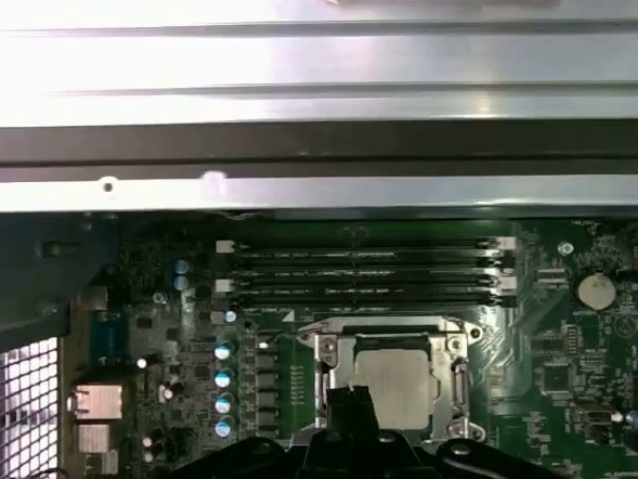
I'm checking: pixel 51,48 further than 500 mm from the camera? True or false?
false

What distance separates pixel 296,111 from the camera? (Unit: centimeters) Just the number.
27.0

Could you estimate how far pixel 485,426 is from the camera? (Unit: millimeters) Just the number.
235

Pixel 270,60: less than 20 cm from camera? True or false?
false

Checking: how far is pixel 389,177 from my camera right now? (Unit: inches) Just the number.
3.6

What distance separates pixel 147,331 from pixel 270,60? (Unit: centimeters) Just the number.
17.8

